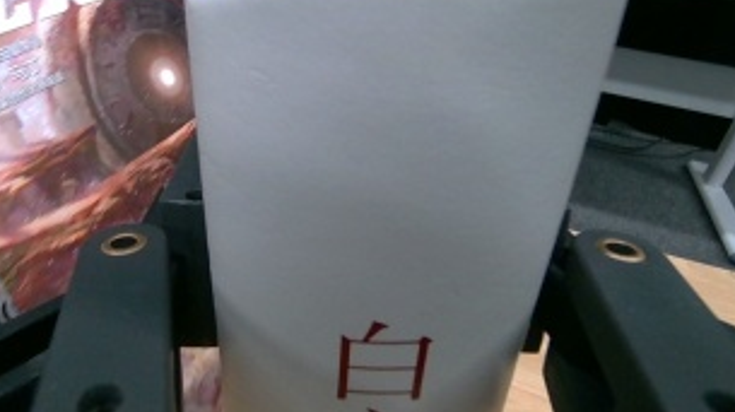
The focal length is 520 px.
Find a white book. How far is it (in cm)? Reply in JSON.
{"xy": [391, 191], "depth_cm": 5.8}
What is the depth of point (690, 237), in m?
1.417
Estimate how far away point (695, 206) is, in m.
1.541
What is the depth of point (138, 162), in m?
0.250
